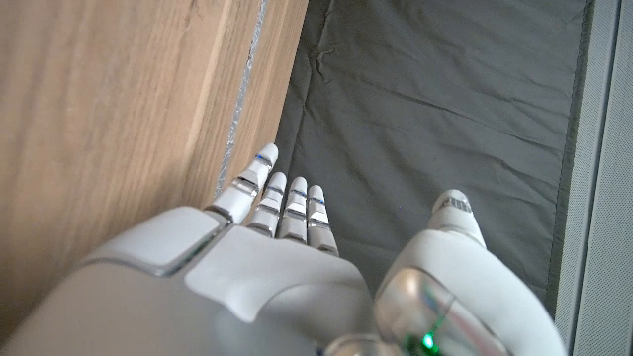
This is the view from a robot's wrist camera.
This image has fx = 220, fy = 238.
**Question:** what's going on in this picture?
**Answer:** a white robot hand with its fingers extended is next to a wood-grain surface, with dark grey material behind it and a lighter grey strip along the right.

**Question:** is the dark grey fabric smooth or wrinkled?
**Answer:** it's wrinkled, with creases running across it.

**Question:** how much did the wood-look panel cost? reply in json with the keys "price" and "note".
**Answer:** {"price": null, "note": "can't tell the price from a photo"}

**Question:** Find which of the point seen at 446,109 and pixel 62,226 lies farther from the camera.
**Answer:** The point seen at 446,109 is the farther one.

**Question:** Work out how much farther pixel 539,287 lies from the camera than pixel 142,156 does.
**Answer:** It's 45.0 cm deeper.

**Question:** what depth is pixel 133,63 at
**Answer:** About 11.8 cm.

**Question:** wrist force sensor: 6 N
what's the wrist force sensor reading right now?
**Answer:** the wrist force sensor reads 6 N.

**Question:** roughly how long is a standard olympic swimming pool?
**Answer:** 50 metres

